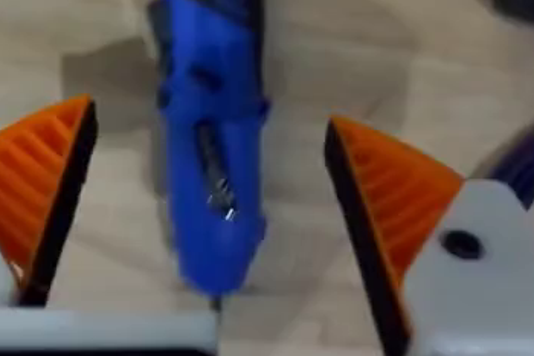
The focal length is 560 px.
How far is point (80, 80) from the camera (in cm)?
28.4
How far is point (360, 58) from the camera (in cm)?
30.0
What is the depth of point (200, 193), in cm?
26.3
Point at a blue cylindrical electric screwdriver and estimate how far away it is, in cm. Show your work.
Location: (206, 66)
Endpoints: (158, 86), (260, 80)
Apparent size = √((260 - 158)² + (86 - 80)²) = 102 px
Physical size ≈ 4.8 cm
Depth = focal length × physical size / apparent size = 560 × 4.8 / 102 = 26.4 cm
